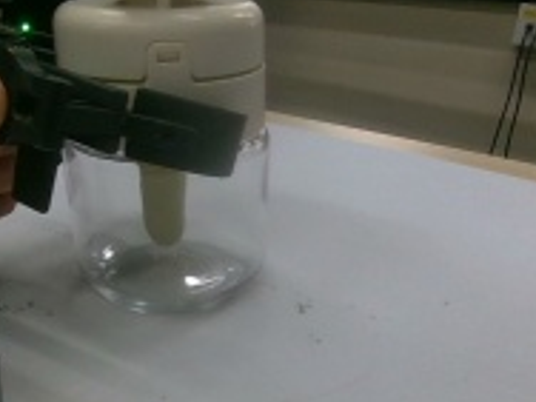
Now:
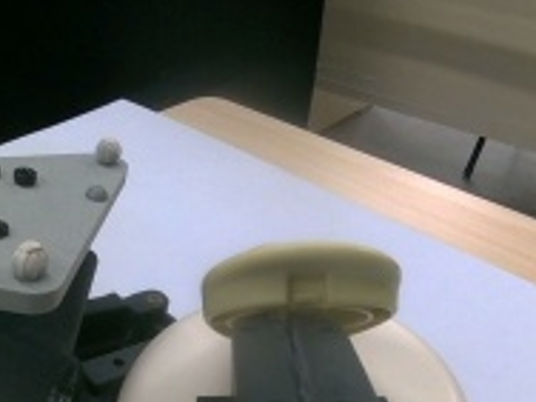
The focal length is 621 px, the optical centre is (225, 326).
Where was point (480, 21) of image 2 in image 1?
[347, 70]
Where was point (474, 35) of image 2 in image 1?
[344, 82]
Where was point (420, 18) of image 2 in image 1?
[298, 71]
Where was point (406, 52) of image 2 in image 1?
[289, 101]
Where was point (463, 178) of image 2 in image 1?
hidden
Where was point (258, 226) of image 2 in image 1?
hidden
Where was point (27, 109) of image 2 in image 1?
out of view
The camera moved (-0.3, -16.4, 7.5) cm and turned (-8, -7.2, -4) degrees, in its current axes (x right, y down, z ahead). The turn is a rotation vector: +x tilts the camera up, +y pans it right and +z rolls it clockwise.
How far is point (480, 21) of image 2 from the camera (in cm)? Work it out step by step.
Match in image 1: (347, 70)
Lens distortion: small
Corrected for the turn = (347, 70) rotated by (8, 7.2, 4) degrees = (466, -37)
Parallax in y = -37 - 21 = -58 px
Pixels from centre = -37 - 326 = -363 px
Depth = (focal length * move down - pixels from centre * move ahead) / parallax = (621 * (-16.4) - (-363) * 7.5) / (-58) = (-10184.4 - (-2722.5)) / (-58) = -7461.9 / (-58) = 128.7 cm
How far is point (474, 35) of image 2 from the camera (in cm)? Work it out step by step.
Match in image 1: (344, 82)
Lens distortion: small
Corrected for the turn = (344, 82) rotated by (8, 7.2, 4) degrees = (461, -23)
Parallax in y = -23 - 35 = -58 px
Pixels from centre = -23 - 326 = -349 px
Depth = (focal length * move down - pixels from centre * move ahead) / parallax = (621 * (-16.4) - (-349) * 7.5) / (-58) = (-10184.4 - (-2617.5)) / (-58) = -7566.9 / (-58) = 130.5 cm
